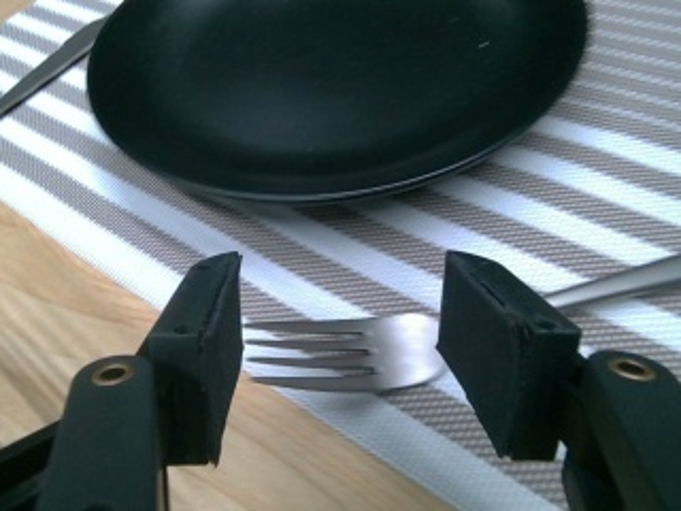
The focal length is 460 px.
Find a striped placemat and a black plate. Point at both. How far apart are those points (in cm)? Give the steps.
Striped placemat: pixel (622, 186), depth ≈ 16.2 cm
Black plate: pixel (277, 101), depth ≈ 20.2 cm
Difference in the image plane ≈ 13.1 cm
Depth difference = 20.2 - 16.2 = 4.0 cm
Total distance = √(difference in the image plane² + depth difference²) = √(13.1² + 4.0²) = 13.7 cm
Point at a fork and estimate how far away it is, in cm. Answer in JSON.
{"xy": [384, 345], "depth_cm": 14.3}
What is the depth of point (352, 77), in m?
0.20
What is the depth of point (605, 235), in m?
0.15
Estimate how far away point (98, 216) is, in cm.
19.1
